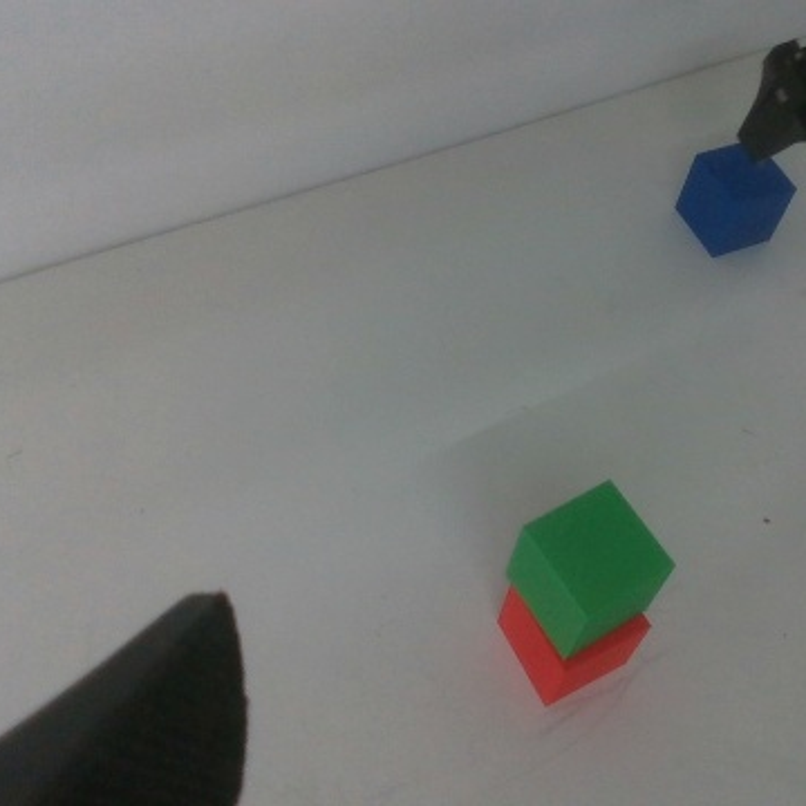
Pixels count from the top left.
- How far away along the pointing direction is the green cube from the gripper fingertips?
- Around 26.6 centimeters.
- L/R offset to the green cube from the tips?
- 2.4 centimeters to the right.
